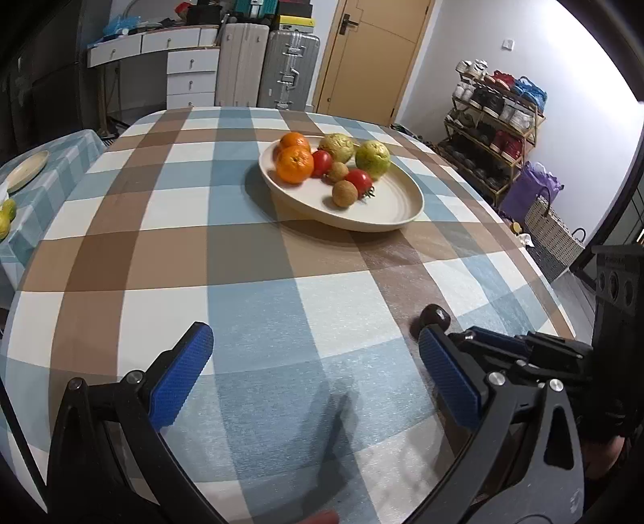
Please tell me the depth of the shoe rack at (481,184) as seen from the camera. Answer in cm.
147.7 cm
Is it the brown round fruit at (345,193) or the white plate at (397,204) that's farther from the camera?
The white plate
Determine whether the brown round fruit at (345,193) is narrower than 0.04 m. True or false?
True
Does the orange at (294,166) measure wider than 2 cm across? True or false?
True
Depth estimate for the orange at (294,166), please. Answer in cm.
27.7 cm
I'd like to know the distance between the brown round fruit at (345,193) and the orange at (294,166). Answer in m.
0.068 m
